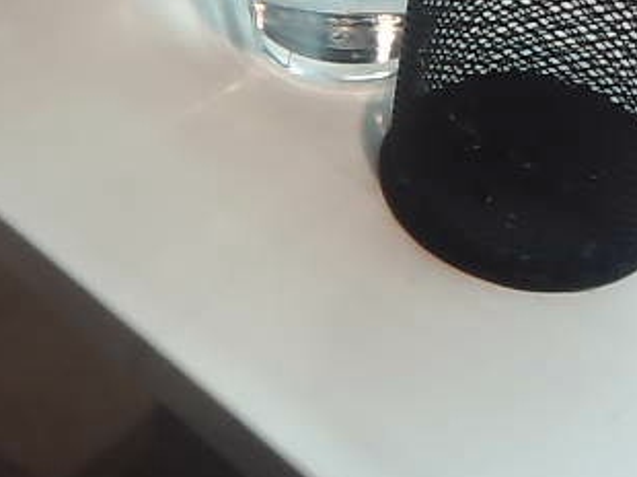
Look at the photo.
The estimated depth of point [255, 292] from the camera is 23.5 centimetres.
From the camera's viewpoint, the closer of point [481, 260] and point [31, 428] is point [481, 260].
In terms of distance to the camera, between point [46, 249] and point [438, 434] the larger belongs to point [46, 249].
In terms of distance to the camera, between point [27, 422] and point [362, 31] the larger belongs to point [27, 422].
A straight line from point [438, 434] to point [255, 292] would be 5.7 centimetres long.
